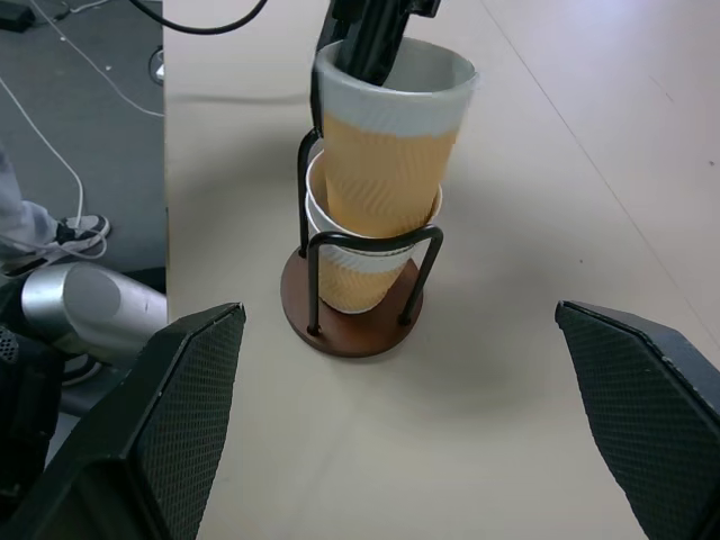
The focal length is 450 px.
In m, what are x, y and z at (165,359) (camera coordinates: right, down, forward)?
(-0.030, 0.014, 0.071)

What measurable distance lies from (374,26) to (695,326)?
0.346m

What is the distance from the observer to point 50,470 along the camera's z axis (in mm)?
55

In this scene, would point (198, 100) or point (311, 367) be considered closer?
point (311, 367)

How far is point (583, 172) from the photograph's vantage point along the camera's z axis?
0.431 meters

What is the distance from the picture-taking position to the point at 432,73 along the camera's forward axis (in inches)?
8.12

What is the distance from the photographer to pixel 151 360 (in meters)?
0.071

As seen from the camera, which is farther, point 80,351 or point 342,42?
point 80,351

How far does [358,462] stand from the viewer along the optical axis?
280mm

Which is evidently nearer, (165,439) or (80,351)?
(165,439)

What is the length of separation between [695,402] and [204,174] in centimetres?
38.6

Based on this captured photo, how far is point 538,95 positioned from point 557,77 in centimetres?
4.8

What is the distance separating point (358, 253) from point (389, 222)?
24mm

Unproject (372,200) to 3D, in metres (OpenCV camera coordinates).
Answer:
(0.009, -0.032, 0.207)

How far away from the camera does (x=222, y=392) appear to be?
0.087 m

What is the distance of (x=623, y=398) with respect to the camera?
0.256 feet

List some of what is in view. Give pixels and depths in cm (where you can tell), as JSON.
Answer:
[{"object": "wire cup holder", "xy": [351, 321]}, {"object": "top paper cup", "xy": [388, 140], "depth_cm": 18.0}]

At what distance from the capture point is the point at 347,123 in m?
0.181
